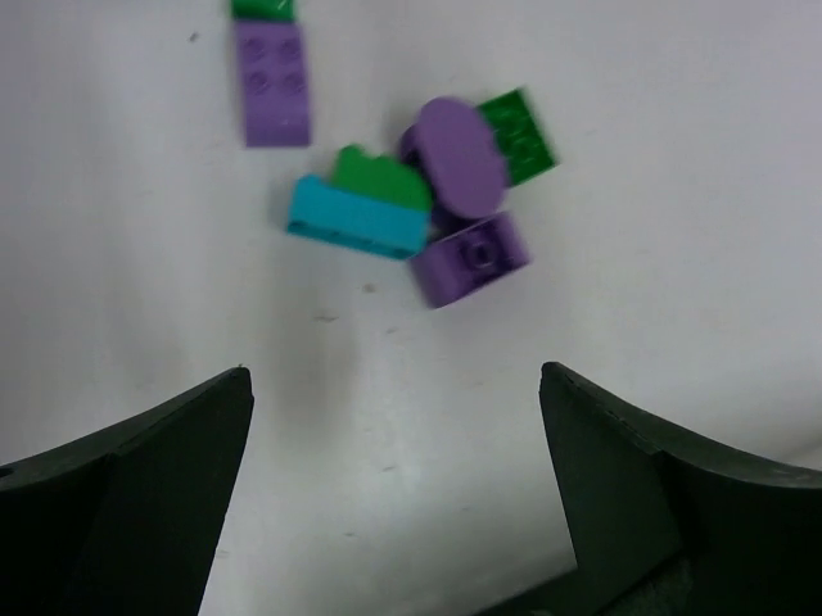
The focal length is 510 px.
Prompt: In a mirror-image copy of this photo, is the small green plastic studded brick at (520, 141) to the left or right of the green lego at (380, 179)?
(1) left
(2) right
Response: 1

Prompt: Suppose something hits the small green plastic studded brick at (520, 141) on the side opposite the green lego at (380, 179). Does the small green plastic studded brick at (520, 141) move left or right in the image?
(1) right
(2) left
Response: 2

Prompt: Ranking the objects by how close they appear to the image's bottom edge, closest first, does the small green plastic studded brick at (520, 141) rank above the purple brick at (270, 48)?
(1) yes
(2) no
Response: 1

